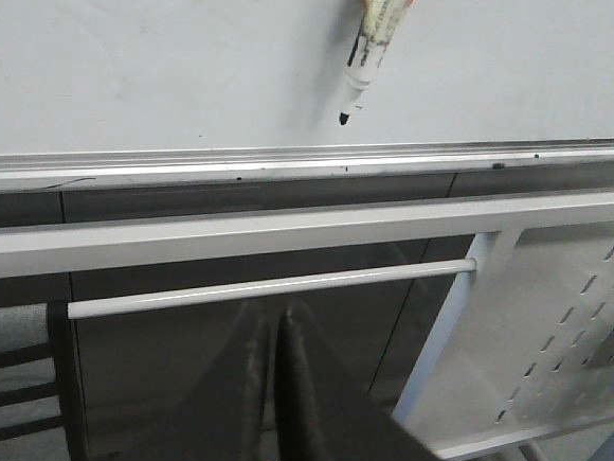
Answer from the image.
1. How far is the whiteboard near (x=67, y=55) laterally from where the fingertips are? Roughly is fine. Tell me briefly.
Estimate: 9 centimetres left.
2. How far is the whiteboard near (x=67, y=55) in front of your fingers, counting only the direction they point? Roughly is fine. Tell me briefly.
Roughly 13 centimetres.
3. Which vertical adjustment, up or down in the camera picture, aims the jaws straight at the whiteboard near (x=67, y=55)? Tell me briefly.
Move up in the image.
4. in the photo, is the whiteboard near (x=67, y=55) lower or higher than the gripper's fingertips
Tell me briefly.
In the photo, the whiteboard near (x=67, y=55) appears higher than the gripper's fingertips.
